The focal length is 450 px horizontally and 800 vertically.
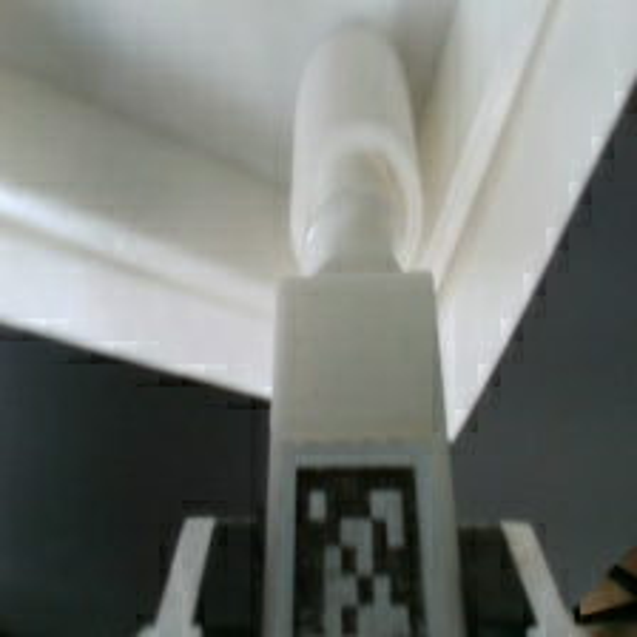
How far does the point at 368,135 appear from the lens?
0.093m

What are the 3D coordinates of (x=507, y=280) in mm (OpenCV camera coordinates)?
(50, -5, 122)

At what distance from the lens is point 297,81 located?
0.416ft

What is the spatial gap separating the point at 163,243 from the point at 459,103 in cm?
7.8

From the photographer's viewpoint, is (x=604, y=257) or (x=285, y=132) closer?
(x=285, y=132)

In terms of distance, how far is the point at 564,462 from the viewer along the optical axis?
0.210 metres

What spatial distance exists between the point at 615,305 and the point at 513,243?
3.07 inches

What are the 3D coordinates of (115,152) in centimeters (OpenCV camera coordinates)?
(-5.8, -2.5, 12.7)

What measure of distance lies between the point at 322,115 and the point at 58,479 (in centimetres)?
18.8

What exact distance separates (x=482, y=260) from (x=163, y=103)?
93 millimetres

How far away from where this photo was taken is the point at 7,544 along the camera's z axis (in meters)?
0.247

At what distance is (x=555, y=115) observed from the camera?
0.101 metres

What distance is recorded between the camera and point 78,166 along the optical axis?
0.120m

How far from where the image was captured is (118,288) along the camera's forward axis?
124 mm

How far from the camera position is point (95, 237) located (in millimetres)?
116

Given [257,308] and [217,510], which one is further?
[217,510]

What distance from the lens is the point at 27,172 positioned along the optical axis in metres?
0.115

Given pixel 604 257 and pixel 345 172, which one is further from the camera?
pixel 604 257

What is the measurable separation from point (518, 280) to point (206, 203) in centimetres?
8.8

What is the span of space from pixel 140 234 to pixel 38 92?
42 millimetres

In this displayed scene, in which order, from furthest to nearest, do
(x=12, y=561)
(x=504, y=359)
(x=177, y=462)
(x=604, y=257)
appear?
1. (x=12, y=561)
2. (x=177, y=462)
3. (x=504, y=359)
4. (x=604, y=257)

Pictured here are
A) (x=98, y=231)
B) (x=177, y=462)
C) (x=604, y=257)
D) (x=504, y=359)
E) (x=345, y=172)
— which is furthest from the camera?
(x=177, y=462)

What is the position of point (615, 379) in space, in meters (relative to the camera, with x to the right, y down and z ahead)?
(0.120, 0.015, 0.185)
